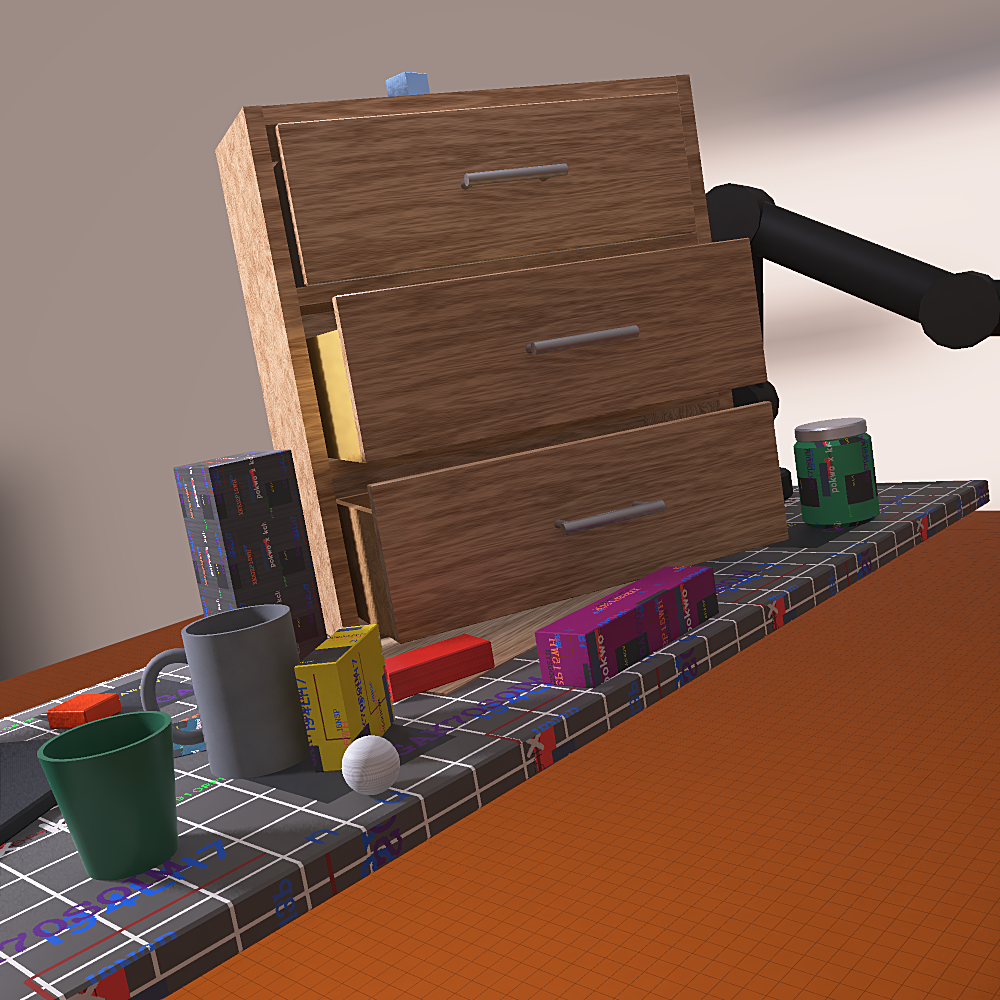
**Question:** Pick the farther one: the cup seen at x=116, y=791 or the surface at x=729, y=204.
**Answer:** surface at x=729, y=204

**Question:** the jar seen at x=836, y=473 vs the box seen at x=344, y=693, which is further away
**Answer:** jar

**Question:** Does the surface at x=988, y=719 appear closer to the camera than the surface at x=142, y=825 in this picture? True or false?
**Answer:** False

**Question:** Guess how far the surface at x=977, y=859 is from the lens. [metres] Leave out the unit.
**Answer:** 2.17

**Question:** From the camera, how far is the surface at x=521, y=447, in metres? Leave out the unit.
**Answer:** 1.24

